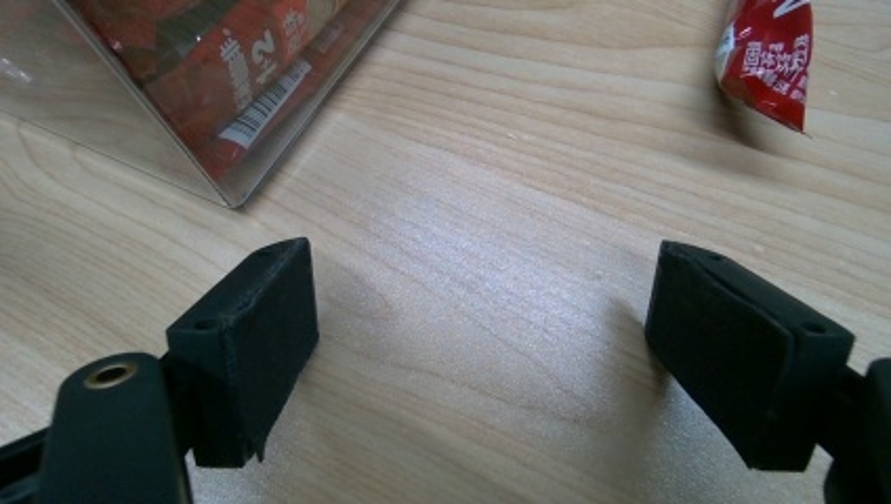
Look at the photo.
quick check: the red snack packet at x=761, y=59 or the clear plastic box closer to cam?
The clear plastic box.
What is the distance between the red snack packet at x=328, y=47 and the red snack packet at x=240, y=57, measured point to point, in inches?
Roughly 1.3 inches.
